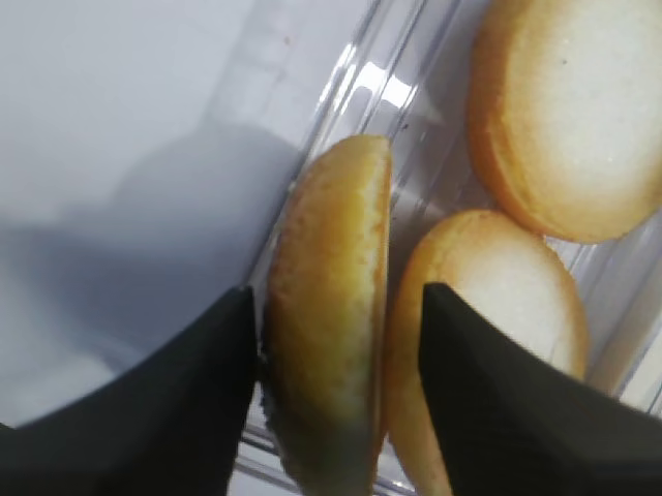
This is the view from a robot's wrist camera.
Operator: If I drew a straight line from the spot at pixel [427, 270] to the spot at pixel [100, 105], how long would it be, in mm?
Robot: approx. 127 mm
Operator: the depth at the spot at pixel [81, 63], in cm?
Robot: approx. 18 cm
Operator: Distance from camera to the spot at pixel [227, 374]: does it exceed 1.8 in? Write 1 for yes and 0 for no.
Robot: 1
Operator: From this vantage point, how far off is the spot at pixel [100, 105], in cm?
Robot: approx. 18 cm
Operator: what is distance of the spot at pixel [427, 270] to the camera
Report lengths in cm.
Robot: approx. 14 cm
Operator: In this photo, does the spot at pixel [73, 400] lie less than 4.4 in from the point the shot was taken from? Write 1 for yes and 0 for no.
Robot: 0
